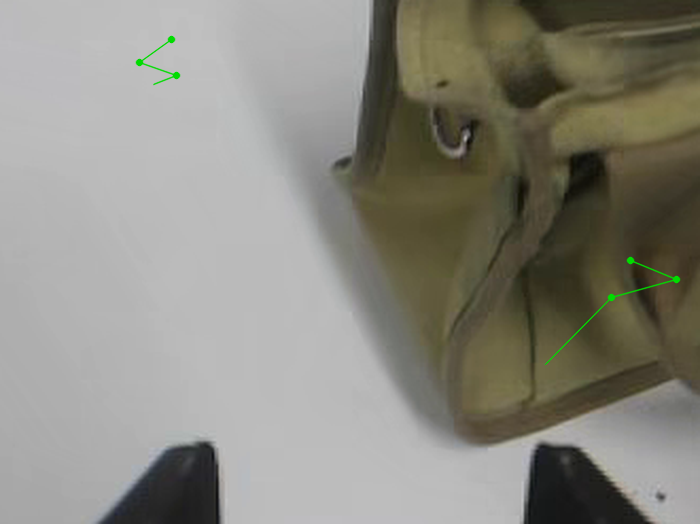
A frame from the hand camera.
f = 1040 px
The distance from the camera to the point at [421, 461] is 0.435m.
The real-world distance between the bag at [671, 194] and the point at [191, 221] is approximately 0.241m.
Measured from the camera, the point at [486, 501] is 0.429m away.
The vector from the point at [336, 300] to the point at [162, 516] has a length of 0.370m.
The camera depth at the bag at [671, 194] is 0.308m.
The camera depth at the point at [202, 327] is 0.458m.
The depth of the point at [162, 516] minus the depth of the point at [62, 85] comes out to -0.415m.
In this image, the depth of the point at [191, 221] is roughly 0.482m.
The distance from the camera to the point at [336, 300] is 0.467m.
